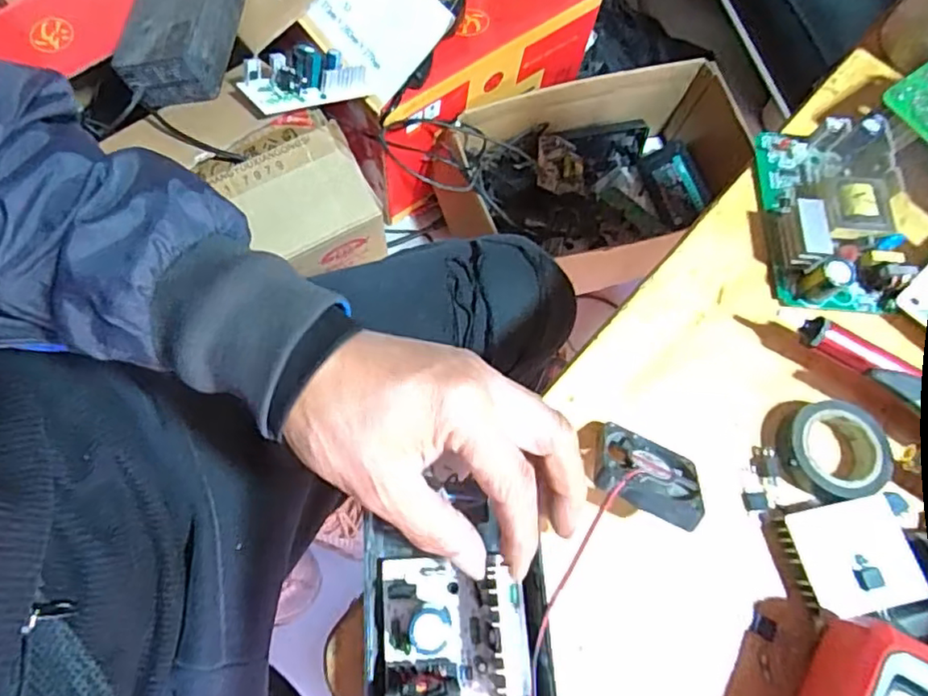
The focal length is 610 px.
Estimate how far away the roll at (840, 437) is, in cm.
32.1
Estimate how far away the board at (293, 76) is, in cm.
71.9
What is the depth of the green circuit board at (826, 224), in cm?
37.3
